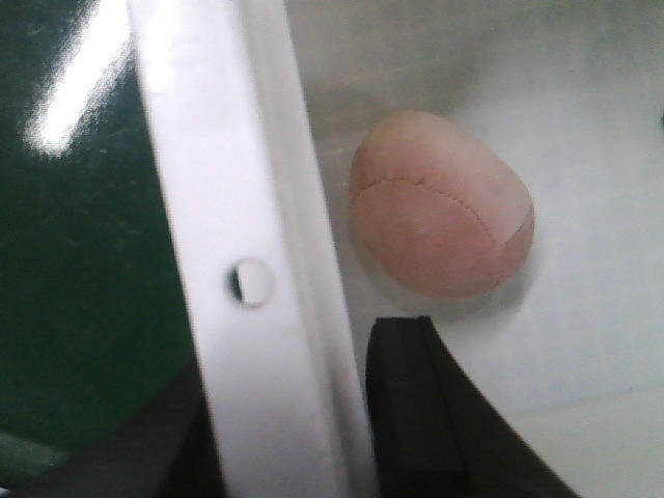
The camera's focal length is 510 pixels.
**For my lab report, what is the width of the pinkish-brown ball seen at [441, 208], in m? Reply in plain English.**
The width across the pinkish-brown ball seen at [441, 208] works out to 0.086 m.

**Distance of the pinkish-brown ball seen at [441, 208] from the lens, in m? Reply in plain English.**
The distance from the camera to the pinkish-brown ball seen at [441, 208] is 0.204 m.

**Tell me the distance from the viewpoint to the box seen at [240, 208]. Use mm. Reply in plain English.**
The box seen at [240, 208] is at a depth of 68 mm.

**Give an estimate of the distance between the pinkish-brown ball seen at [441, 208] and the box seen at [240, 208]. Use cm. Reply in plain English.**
The direct distance between the pinkish-brown ball seen at [441, 208] and the box seen at [240, 208] works out to 14.8 cm.

